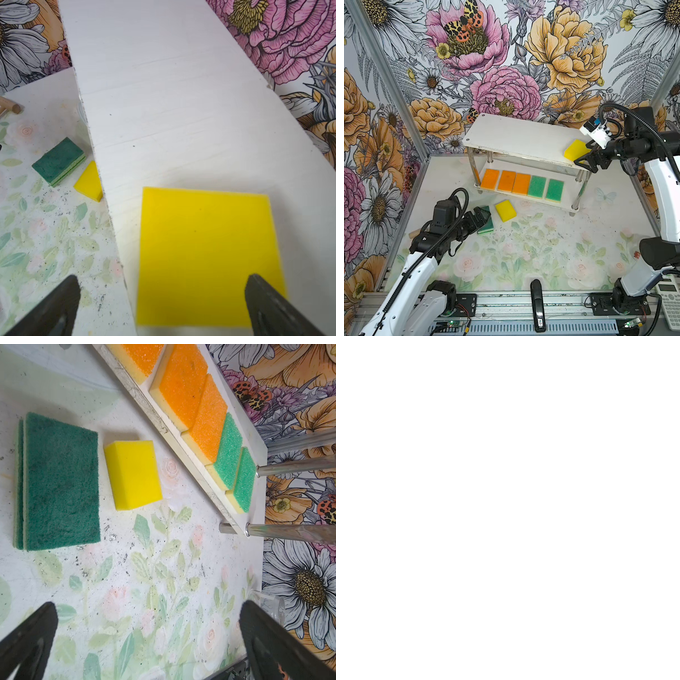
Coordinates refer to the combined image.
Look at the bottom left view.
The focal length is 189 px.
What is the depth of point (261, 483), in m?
0.721
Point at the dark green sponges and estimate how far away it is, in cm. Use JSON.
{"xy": [62, 480], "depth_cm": 18.2}
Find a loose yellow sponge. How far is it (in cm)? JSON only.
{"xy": [133, 475], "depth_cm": 25.7}
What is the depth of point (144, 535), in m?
0.307
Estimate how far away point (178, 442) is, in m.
0.271
